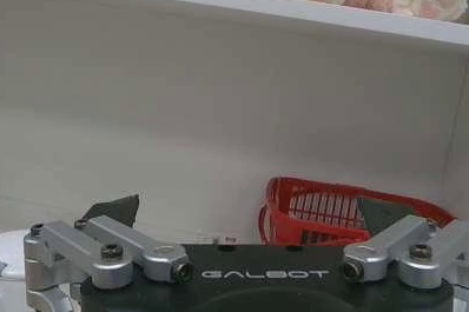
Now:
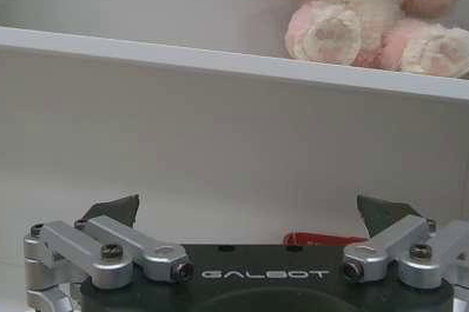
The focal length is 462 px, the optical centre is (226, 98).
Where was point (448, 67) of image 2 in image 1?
[438, 11]
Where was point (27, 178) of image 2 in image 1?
[21, 114]
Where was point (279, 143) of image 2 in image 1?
[270, 87]
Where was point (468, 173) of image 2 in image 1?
[455, 124]
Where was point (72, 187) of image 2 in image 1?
[65, 125]
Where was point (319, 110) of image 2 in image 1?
[312, 56]
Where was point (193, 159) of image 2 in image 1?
[185, 101]
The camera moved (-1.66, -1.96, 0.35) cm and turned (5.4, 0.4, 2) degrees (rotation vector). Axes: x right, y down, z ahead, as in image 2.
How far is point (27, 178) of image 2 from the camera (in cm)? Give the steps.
Match in image 1: (21, 114)
Lens distortion: small
Without the rotation = (21, 114) rotated by (-5.4, -0.4, -2) degrees = (17, 165)
Disparity in y = 165 - 178 = -13 px
Pixels from centre = 165 - 98 = 67 px
Depth = (focal length * move down - pixels from centre * move ahead) / disparity = (462 * (-1.96) - 67 * 0.35) / (-13) = (-905.52 - 23.45) / (-13) = -928.97 / (-13) = 71.5 cm
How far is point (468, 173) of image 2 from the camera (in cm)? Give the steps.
Match in image 1: (455, 124)
Lens distortion: small
Without the rotation = (455, 124) rotated by (-5.4, -0.4, -2) degrees = (455, 160)
Disparity in x = 455 - 468 = -13 px
Pixels from centre = 455 - 226 = 229 px
Depth = (focal length * move right - pixels from centre * move ahead) / disparity = (462 * (-1.66) - 229 * 0.35) / (-13) = (-766.92 - 80.15) / (-13) = -847.07 / (-13) = 65.2 cm
